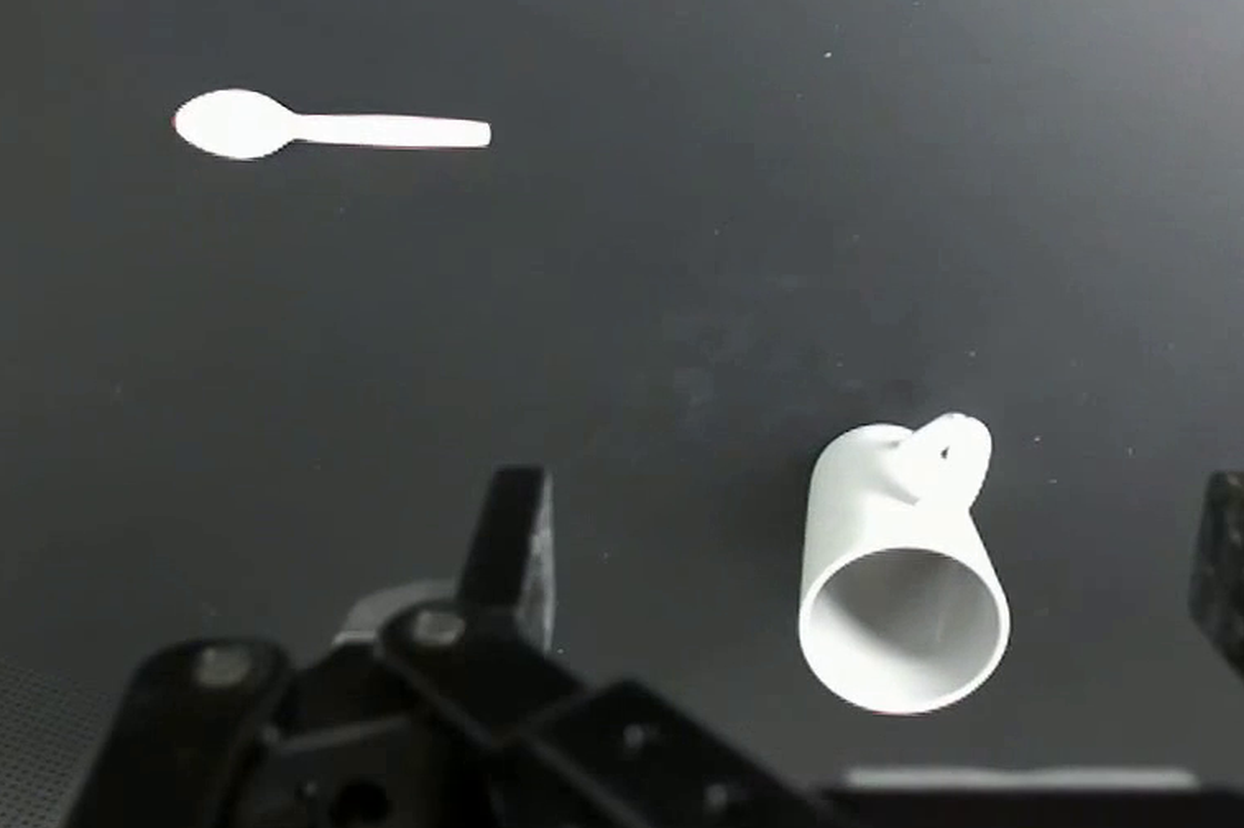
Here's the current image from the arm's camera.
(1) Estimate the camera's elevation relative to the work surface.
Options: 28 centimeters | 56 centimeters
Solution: 56 centimeters
